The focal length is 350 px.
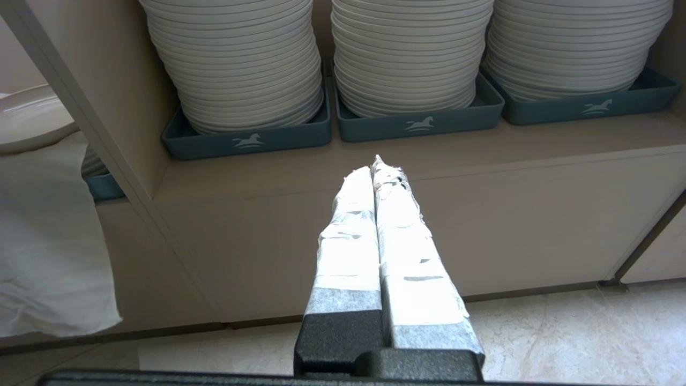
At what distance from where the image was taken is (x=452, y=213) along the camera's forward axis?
1.777ft

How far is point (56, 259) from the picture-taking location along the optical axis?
0.50 metres

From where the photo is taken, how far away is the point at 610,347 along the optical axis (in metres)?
0.67

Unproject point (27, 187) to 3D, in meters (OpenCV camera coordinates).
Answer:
(-0.421, -0.010, 0.450)

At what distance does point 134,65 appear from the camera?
467mm

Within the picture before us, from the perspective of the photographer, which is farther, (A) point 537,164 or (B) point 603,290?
(B) point 603,290

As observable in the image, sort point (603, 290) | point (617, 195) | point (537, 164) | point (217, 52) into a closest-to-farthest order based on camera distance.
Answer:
point (217, 52) < point (537, 164) < point (617, 195) < point (603, 290)

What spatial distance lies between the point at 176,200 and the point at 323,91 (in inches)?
11.36

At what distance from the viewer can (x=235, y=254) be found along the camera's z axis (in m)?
0.57

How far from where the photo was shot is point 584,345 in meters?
0.68

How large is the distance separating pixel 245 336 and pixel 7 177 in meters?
0.50

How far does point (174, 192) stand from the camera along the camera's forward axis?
487 mm

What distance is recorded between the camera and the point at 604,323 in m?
0.71

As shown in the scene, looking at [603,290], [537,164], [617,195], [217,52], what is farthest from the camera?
[603,290]

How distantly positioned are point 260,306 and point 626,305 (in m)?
0.77

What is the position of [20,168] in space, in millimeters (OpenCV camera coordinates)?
(-422, -35, 441)

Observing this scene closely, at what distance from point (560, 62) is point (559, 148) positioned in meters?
0.12

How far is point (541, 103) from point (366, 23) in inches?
11.39

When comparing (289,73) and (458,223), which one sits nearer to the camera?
(289,73)

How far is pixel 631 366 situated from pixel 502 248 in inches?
13.76

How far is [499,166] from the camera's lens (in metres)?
0.49

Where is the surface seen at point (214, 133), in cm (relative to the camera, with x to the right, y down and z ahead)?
(-20.0, -9.4, 52.6)

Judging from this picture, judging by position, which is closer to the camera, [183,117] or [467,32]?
[467,32]
